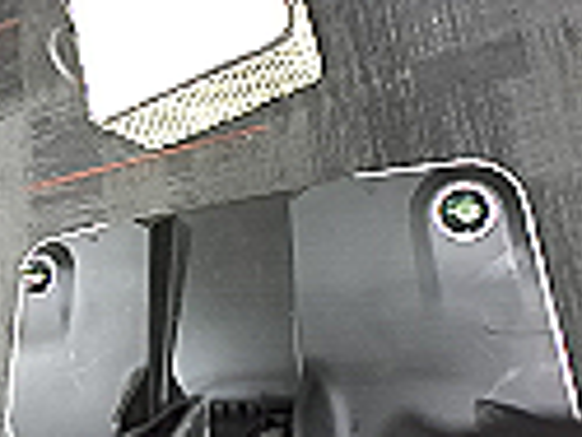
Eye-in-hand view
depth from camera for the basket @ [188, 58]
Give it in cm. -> about 62.6 cm
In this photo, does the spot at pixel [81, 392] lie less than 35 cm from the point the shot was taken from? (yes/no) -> no
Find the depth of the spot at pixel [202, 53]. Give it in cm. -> about 61.8 cm
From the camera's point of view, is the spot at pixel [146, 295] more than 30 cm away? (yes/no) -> yes
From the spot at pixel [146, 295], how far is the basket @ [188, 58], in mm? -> about 367 mm
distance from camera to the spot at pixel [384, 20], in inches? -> about 28.1 in
